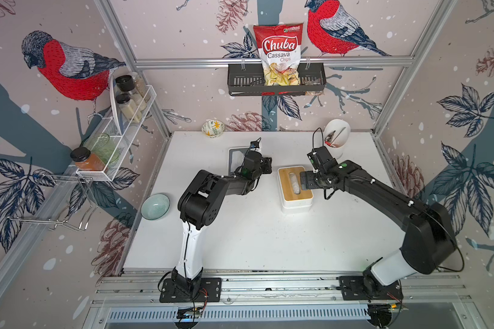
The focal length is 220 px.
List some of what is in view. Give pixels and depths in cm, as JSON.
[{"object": "floral ceramic bowl", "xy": [212, 128], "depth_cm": 122.3}, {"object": "aluminium horizontal frame bar", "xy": [358, 62], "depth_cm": 96.1}, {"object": "chrome wire rack", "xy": [69, 200], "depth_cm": 65.6}, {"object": "pale green bowl", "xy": [155, 206], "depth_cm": 92.2}, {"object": "green glass cup", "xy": [100, 145], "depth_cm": 71.3}, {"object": "orange jar black lid", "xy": [84, 159], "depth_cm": 60.0}]
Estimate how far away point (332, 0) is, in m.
0.803
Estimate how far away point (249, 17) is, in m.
0.842
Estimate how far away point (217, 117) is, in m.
1.216
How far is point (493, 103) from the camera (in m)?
0.641
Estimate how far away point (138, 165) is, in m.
1.000
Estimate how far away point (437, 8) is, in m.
0.802
